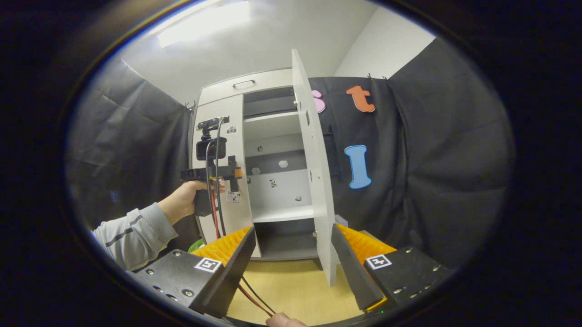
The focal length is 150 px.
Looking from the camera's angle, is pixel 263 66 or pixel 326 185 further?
pixel 263 66

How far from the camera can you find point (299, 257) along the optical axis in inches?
22.24

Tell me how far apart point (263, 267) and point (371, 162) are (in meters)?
0.948

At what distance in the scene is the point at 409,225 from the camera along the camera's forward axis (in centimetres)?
77.3

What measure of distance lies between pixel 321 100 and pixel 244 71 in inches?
73.69

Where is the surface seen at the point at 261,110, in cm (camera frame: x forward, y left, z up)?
(76.0, 17.6, 36.8)

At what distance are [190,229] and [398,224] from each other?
1.637m

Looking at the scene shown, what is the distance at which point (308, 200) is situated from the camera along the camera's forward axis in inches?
30.97

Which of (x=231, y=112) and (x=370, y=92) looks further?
(x=370, y=92)

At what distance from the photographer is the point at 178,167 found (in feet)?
3.019

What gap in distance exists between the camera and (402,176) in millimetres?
804

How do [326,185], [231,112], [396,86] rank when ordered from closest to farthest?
1. [326,185]
2. [231,112]
3. [396,86]

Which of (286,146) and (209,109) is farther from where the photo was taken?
(286,146)

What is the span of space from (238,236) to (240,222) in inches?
17.28

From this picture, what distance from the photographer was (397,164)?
0.811 m

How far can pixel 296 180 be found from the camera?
0.800 m

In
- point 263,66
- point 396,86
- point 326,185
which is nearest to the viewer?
point 326,185

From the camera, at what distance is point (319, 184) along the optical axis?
29.9 cm

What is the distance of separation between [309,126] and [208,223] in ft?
1.980

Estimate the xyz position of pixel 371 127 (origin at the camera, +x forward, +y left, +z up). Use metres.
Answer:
(0.856, -0.536, 0.302)

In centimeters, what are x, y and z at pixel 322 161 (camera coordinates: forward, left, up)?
(26.4, -5.6, 1.1)

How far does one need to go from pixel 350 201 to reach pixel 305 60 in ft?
8.011

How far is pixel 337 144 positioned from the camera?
0.882 meters
